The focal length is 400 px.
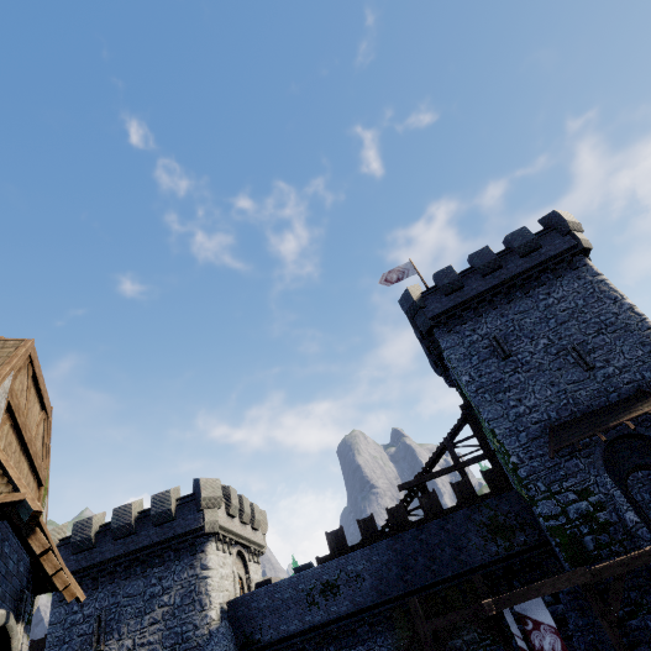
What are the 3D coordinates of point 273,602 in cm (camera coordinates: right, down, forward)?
(-288, 1552, 2208)

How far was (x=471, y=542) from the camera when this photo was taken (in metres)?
20.4

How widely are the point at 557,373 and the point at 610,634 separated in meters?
11.3

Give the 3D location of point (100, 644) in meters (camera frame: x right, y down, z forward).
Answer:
(-12.14, 17.27, 21.35)

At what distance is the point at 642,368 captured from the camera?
19426mm

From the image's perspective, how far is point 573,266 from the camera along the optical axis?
2327 cm

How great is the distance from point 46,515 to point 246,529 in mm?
20890

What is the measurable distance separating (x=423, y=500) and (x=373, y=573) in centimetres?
479

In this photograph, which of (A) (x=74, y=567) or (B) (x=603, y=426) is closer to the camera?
(B) (x=603, y=426)

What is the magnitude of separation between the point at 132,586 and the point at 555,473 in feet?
78.4

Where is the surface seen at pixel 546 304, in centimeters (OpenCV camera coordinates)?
(1292, -121, 2300)

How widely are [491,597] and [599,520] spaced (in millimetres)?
6071

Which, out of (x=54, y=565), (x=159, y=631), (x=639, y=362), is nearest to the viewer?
(x=54, y=565)

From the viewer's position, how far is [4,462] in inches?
258

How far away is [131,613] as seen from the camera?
22.1 metres

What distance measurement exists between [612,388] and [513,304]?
6.78 meters

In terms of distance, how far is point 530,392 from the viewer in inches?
828

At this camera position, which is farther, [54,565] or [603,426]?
[603,426]

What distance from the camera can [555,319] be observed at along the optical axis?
22369 mm

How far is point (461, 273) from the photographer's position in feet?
85.1

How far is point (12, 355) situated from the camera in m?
8.10

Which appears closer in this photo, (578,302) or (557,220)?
(578,302)

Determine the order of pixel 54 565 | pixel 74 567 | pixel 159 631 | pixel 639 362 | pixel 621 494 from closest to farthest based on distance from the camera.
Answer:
pixel 54 565
pixel 621 494
pixel 639 362
pixel 159 631
pixel 74 567
